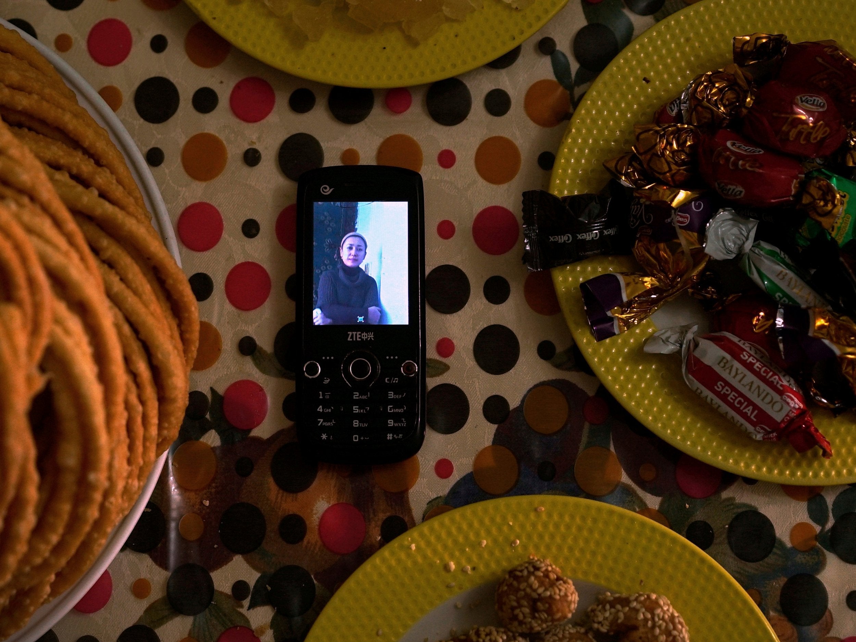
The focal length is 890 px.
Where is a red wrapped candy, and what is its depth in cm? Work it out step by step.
Position in the image: (747, 170)
Edges: (699, 151), (796, 190)
Span in the image = sqrt((796 - 699)^2 + (190 - 151)^2) = 105 px
Actual span: about 3.7 cm
Depth = focal length * actual span / span in the image = 890 * 3.7 / 105 = 31.4 cm
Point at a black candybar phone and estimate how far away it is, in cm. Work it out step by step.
Position in the image: (360, 314)
Edges: (360, 165), (363, 463)
Span in the image = sqrt((363 - 360)^2 + (463 - 165)^2) = 298 px
Actual span: about 11.1 cm
Depth = focal length * actual span / span in the image = 890 * 11.1 / 298 = 33.2 cm
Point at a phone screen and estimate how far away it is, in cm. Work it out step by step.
Position in the image: (360, 263)
Edges: (358, 201), (362, 324)
Span in the image = sqrt((362 - 358)^2 + (324 - 201)^2) = 123 px
Actual span: about 4.6 cm
Depth = focal length * actual span / span in the image = 890 * 4.6 / 123 = 33.3 cm
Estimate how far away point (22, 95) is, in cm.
24.8
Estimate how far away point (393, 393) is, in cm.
32.6
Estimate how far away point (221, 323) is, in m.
0.336
